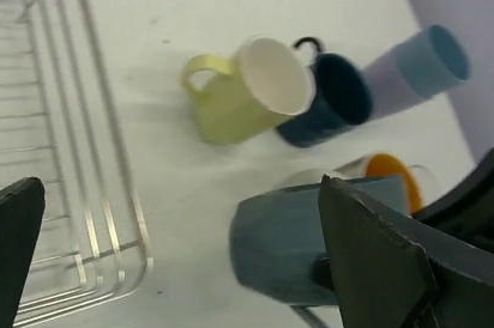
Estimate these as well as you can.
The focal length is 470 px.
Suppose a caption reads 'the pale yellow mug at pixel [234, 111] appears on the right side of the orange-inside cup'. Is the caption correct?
No

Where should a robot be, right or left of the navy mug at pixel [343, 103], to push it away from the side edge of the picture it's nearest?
Right

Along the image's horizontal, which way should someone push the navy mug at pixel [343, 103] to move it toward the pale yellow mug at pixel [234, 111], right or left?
Left

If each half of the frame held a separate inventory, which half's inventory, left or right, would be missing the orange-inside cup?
Left

